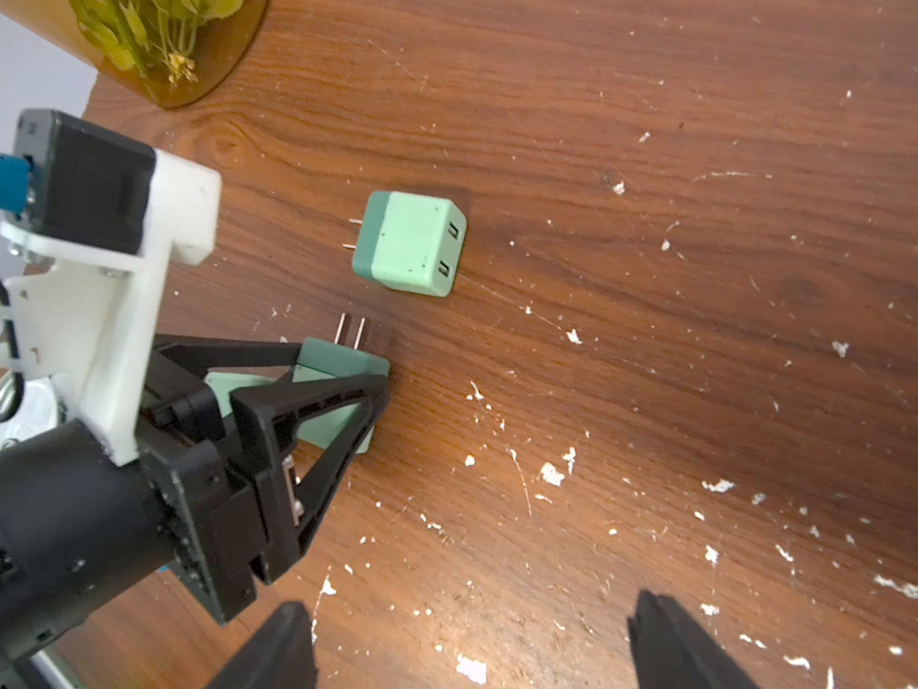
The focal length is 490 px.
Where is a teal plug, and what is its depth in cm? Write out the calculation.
Position in the image: (414, 226)
Endpoints: (361, 229), (460, 254)
Apparent size = √((460 − 361)² + (254 − 229)²) = 102 px
Physical size ≈ 5.3 cm
Depth = focal length × physical size ÷ apparent size = 490 × 5.3 ÷ 102 = 25.5 cm
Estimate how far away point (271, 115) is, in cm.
35.3
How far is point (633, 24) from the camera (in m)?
0.252
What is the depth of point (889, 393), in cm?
17.9
